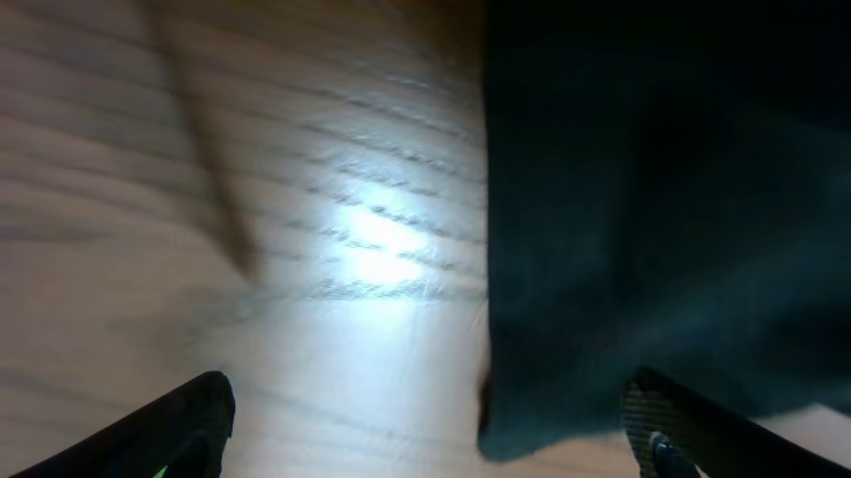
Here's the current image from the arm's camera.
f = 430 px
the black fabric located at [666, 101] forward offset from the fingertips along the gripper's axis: 2.2 centimetres.
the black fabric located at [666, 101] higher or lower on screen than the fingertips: Higher.
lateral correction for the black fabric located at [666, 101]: Right 5.0 centimetres.
